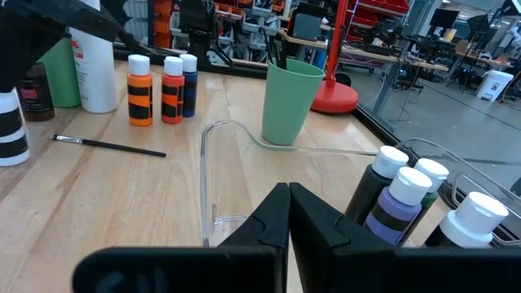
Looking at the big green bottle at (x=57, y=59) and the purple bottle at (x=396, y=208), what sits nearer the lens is the purple bottle.
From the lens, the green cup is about 15 inches away.
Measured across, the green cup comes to 3 inches.
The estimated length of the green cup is 5 inches.
